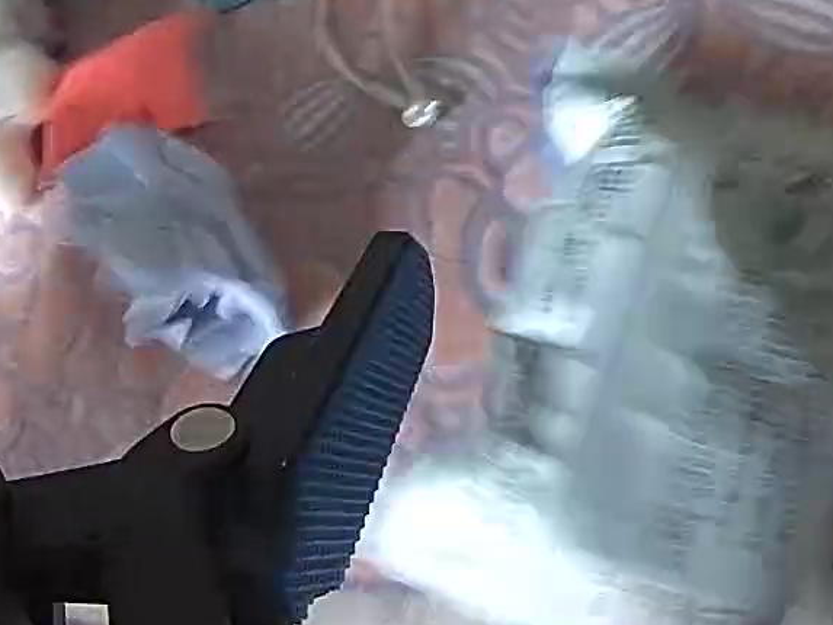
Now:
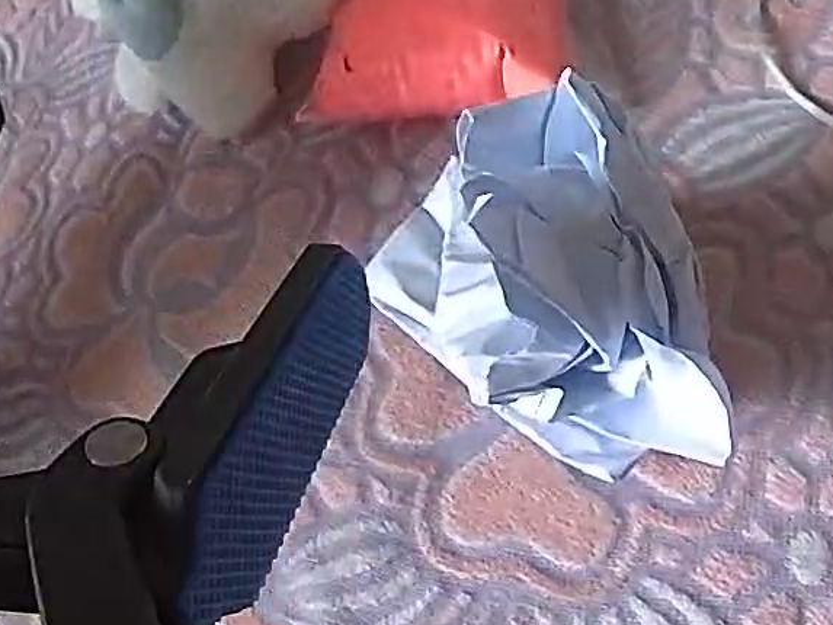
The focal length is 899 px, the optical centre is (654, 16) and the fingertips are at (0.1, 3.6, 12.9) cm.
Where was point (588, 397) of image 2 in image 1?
[204, 324]
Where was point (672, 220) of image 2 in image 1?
[220, 198]
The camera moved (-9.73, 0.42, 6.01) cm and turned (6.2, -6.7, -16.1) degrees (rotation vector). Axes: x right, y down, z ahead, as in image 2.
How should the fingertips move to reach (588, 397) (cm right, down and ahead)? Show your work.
Same point in image 1: (204, 324)
Lens distortion: too large to triangulate
Estimated depth ~ 13.4 cm
Right of the camera ~ -1.1 cm
Down from the camera ~ 6.1 cm
Offset = (right, down, depth) - fingertips = (-1.1, 6.1, 13.4) - (0.1, 3.6, 12.9) = (-1.2, 2.5, 0.5) cm
Between the fingers? no
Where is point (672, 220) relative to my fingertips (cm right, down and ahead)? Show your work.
Same point in image 1: (220, 198)
Lens distortion: too large to triangulate
Estimated depth ~ 14.4 cm
Right of the camera = (x - centre x) * depth / focal length = (672 - 654) * 14.4 / 899 = 0.3 cm
Down from the camera = (y - centre y) * depth / focal length = (220 - 16) * 14.4 / 899 = 3.3 cm
Offset = (right, down, depth) - fingertips = (0.3, 3.3, 14.4) - (0.1, 3.6, 12.9) = (0.2, -0.3, 1.5) cm
Between the fingers? no
